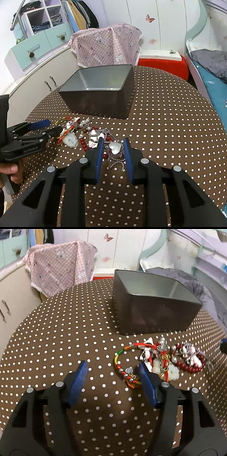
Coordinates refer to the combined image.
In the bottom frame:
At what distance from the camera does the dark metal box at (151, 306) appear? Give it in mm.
Approximately 119 millimetres
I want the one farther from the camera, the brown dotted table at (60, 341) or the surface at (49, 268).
The surface at (49, 268)
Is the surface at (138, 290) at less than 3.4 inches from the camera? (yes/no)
No
